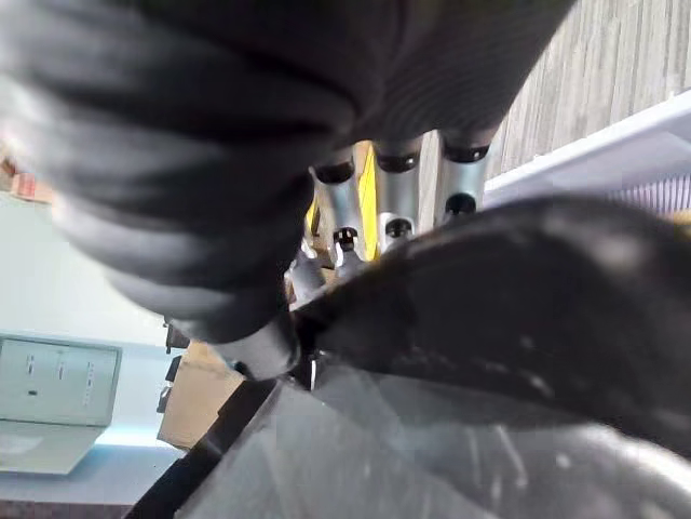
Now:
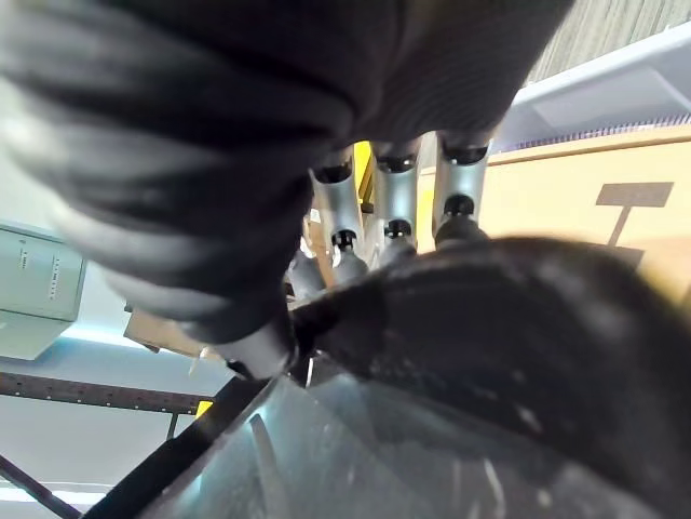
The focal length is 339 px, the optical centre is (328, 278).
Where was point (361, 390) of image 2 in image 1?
moved
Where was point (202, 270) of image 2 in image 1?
on the gripper
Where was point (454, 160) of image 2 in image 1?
on the gripper
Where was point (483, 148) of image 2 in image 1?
on the gripper
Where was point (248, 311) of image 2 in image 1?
on the gripper
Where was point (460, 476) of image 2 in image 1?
moved
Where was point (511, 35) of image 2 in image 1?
on the gripper
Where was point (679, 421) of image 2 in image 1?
out of view
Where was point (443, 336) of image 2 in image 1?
moved
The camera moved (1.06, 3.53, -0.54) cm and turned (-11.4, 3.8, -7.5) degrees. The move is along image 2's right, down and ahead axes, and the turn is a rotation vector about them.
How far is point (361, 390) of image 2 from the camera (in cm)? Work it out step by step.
In image 1: it moved, so can't triangulate
Depth ≈ 10.7 cm
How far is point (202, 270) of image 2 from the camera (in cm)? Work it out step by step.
In image 1: it moves with the camera, so can't triangulate
Depth ≈ 6.7 cm
